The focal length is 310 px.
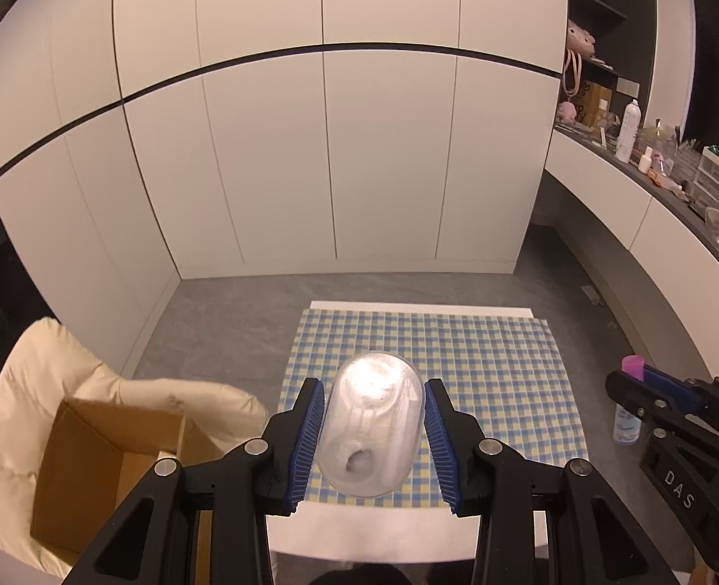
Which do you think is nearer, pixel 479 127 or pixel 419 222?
pixel 479 127

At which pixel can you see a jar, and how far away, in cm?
(373, 428), 9.8 cm

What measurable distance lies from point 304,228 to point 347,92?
0.62 metres

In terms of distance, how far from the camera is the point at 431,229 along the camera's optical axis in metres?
1.35

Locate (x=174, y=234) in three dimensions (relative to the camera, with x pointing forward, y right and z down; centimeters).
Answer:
(135.5, -92.5, -29.9)

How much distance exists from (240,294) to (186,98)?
0.94 metres

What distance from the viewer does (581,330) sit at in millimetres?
1197

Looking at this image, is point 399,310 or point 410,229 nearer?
point 399,310

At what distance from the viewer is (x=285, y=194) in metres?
1.24

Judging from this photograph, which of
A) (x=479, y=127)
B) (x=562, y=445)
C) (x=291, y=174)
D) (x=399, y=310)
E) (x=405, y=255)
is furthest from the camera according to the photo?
(x=405, y=255)

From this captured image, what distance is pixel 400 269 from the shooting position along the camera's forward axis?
59.41 inches

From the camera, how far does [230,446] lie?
1.696ft

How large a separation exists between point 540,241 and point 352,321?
1.62m

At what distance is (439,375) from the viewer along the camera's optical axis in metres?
0.58

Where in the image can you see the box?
[102, 467]

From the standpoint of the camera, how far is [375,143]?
109.2 cm

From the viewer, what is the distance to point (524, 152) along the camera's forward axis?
106.4cm

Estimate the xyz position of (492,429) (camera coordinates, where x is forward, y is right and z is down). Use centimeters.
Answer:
(48.5, 23.6, 24.3)

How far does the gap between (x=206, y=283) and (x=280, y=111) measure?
95.6cm
